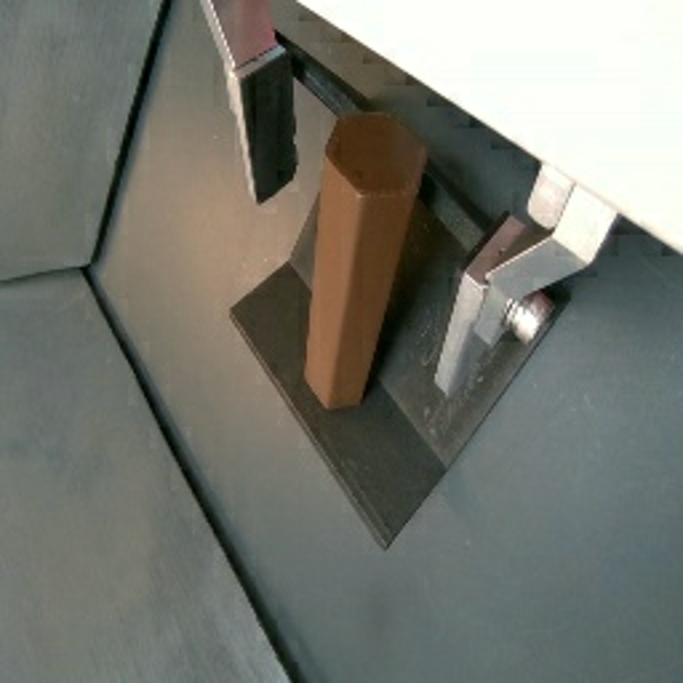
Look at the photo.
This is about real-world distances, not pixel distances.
<question>How far is the point at (65, 276) from the point at (481, 276)? Tell me briefly.</question>
<answer>approx 0.38 meters</answer>
<question>What's the distance from my viewpoint to the point at (41, 505)? Tell me briefly.</question>
<answer>Close to 0.29 meters.</answer>
<question>distance camera the point at (481, 276)
Tell me briefly.</question>
<answer>0.10 meters.</answer>
